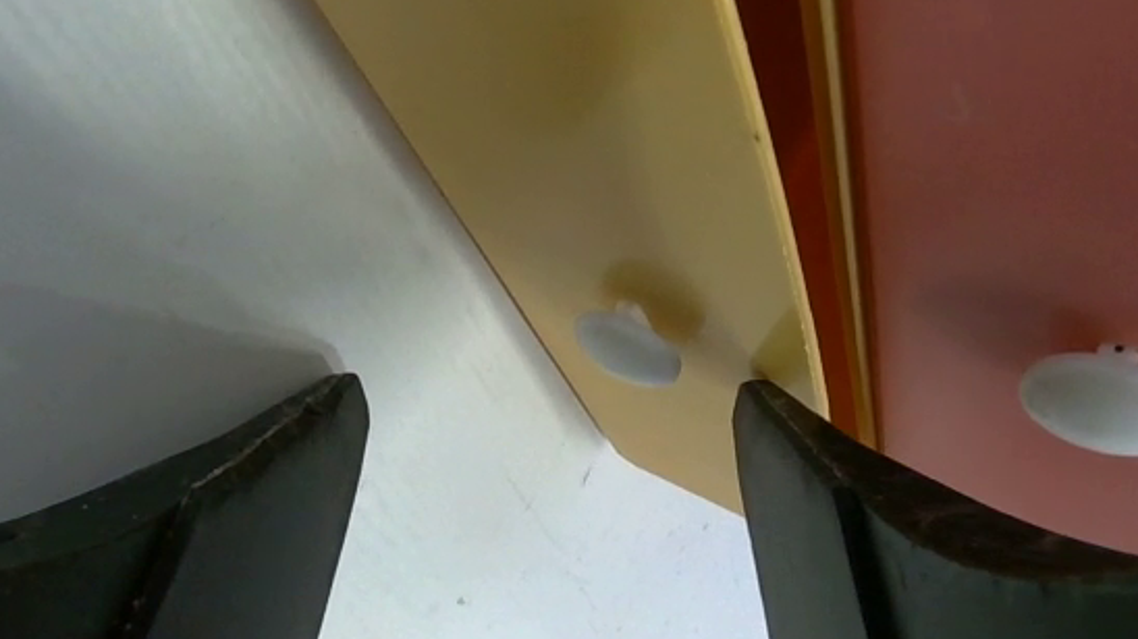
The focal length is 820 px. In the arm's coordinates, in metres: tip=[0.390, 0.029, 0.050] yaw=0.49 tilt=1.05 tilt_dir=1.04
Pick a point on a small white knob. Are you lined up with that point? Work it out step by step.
Small white knob: at (1099, 401)
Spot straight below the gripper: (419, 352)
Error right in the picture ≈ 0.016 m
Error up in the picture ≈ 0.017 m (measured parallel to the ground, though from here the point appears below the landing spot)
Picture right, in the arm's axes = (cos(yaw), sin(yaw)) = (cos(0.49), sin(0.49)) = (0.882, 0.471)
Picture up, in the arm's axes = (-sin(yaw), cos(yaw)) = (-0.471, 0.882)
Move = error right · picture right + error up · picture up = 0.016 · (0.882, 0.471) + 0.017 · (-0.471, 0.882) = (0.006, 0.023) m
Goal = tip + move = (0.390, 0.029) + (0.006, 0.023) = (0.396, 0.052) m
Distance to move = √(0.006² + 0.023²) = 0.024 m
Lined up (within 0.02 m)? 0.024 ≥ 0.02, so no
